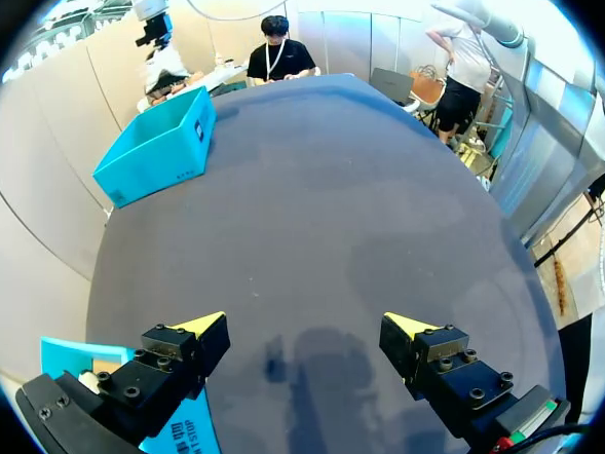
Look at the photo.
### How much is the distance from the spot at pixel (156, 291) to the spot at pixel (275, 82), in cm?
99.7 cm

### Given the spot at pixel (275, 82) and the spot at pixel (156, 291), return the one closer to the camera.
The spot at pixel (156, 291)

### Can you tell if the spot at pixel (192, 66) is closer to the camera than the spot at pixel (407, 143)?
No

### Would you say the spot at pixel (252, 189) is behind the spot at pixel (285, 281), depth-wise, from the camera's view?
Yes

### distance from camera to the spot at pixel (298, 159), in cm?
46.8 cm

